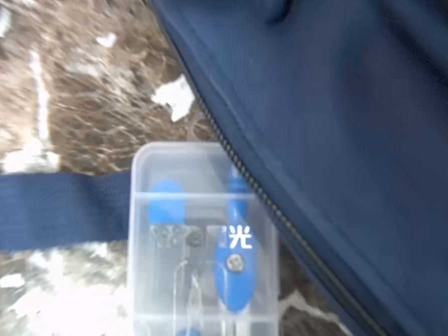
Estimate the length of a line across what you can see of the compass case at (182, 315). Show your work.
True size ≈ 4.0 cm
Edge pixels: (130, 315), (279, 315)
Size in the image = 279 − 130 = 149 px
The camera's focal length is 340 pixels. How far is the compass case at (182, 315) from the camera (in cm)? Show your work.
Distance from the camera = focal length × true size ÷ size in the image = 340 × 4.0 ÷ 149 = 9.1 cm
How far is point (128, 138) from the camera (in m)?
0.127
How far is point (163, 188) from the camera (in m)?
0.099
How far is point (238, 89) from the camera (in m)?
0.080
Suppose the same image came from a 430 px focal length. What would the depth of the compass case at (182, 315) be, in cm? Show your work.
Distance from the camera = focal length × true size ÷ size in the image = 430 × 4.0 ÷ 149 = 11.5 cm
